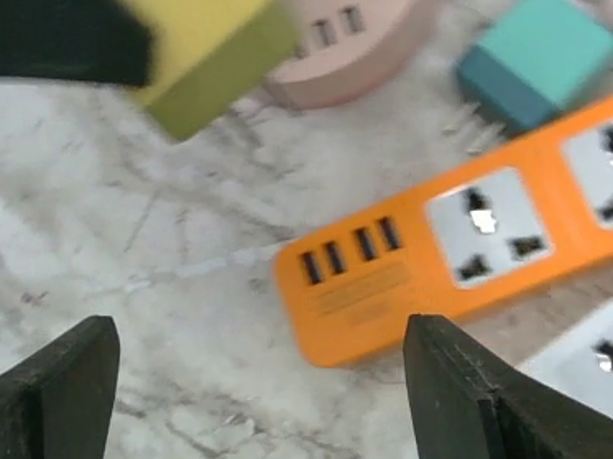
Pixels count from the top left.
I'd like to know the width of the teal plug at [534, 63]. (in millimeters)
49 millimeters
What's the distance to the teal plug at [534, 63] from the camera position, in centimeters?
25.0 centimeters
